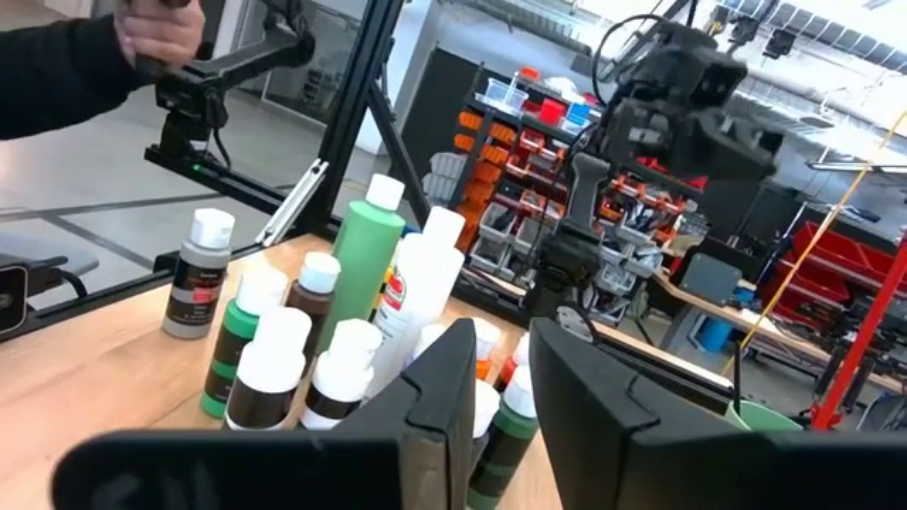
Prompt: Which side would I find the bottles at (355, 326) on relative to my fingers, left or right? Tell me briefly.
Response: Left, no doubt.

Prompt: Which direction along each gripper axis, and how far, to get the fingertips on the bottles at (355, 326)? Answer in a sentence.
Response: Move the gripper 70 mm left, 76 mm down and 142 mm forward.

